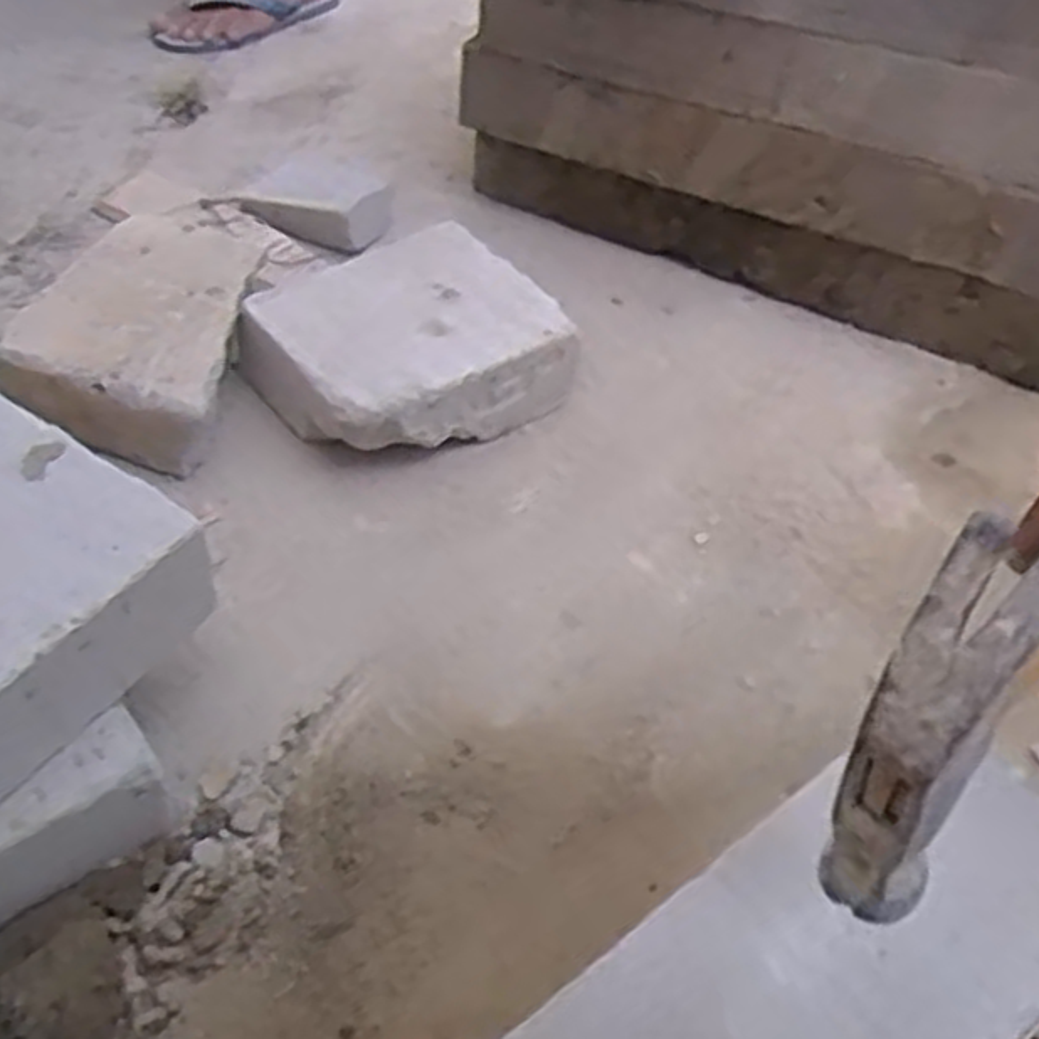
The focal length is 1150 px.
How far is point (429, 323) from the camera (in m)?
0.823
